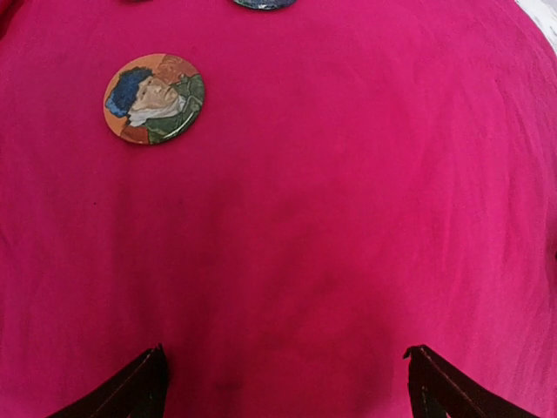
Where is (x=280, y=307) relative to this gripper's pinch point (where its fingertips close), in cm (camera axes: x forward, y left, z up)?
(1.3, 0.2, 1.9)

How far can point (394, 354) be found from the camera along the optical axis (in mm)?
109

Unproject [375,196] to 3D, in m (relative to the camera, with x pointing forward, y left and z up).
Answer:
(0.118, -0.038, 0.008)

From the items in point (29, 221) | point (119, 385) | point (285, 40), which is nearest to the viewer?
point (119, 385)

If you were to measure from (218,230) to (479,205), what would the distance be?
0.414 ft

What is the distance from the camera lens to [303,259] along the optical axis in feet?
0.360

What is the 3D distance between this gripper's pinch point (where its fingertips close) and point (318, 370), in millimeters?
18

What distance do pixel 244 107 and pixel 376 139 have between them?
59 mm

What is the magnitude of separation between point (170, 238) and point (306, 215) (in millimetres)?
53

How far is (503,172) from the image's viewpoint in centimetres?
13.3

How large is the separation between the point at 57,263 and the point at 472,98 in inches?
8.77

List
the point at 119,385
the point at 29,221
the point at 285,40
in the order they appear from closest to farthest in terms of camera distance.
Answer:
the point at 119,385, the point at 29,221, the point at 285,40

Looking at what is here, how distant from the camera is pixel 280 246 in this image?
0.359 feet

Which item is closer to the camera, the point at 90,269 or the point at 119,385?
the point at 119,385

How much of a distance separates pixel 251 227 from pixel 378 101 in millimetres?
82

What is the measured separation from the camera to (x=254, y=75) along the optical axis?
0.118 meters

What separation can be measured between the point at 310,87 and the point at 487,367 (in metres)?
0.166

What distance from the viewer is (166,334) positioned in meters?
0.098

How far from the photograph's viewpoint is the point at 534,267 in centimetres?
12.8

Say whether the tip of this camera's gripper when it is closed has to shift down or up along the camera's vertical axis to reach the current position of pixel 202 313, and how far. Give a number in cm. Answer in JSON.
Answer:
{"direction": "up", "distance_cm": 1.7}

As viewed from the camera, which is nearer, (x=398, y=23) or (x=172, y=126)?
(x=172, y=126)

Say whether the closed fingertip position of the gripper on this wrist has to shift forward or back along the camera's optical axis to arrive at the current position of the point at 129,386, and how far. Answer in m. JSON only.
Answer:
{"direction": "back", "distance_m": 0.025}

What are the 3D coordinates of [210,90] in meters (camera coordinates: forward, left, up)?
(0.114, 0.031, 0.053)

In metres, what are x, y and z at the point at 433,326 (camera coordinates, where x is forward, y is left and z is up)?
(0.113, -0.067, -0.050)

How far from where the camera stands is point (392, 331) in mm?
110

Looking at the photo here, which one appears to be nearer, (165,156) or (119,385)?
(119,385)

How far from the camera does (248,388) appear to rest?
0.323 ft
